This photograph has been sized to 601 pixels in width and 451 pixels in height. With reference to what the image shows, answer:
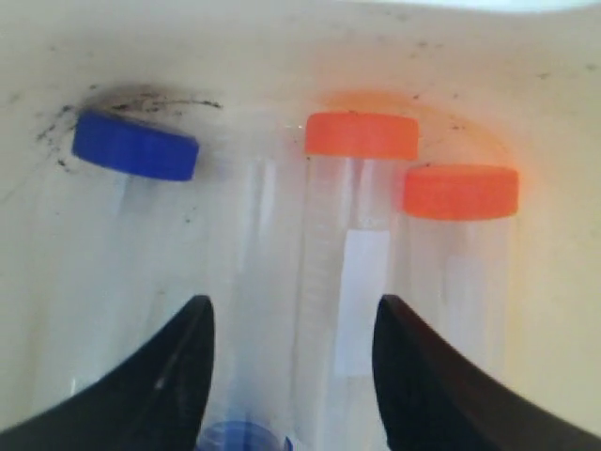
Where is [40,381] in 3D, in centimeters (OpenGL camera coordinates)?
(-8.9, -6.1, -16.2)

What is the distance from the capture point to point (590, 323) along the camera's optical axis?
0.17 meters

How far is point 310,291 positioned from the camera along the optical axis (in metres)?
0.16

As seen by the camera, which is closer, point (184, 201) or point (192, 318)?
point (192, 318)

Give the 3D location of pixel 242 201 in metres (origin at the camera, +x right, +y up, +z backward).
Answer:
(-0.019, 0.001, -0.158)

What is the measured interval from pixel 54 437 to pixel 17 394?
127mm

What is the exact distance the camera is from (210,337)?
0.11 metres

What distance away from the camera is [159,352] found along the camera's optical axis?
87 millimetres

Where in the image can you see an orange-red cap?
(362,136)

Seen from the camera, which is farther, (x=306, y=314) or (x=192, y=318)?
(x=306, y=314)

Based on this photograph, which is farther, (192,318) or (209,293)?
(209,293)

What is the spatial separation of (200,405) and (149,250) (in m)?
0.07

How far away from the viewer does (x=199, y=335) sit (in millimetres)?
96

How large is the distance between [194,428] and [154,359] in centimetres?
2.2

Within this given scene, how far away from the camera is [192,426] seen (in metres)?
0.09

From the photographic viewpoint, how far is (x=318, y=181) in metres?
0.16

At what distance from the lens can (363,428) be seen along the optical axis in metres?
0.17

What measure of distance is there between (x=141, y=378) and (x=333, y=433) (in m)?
0.11
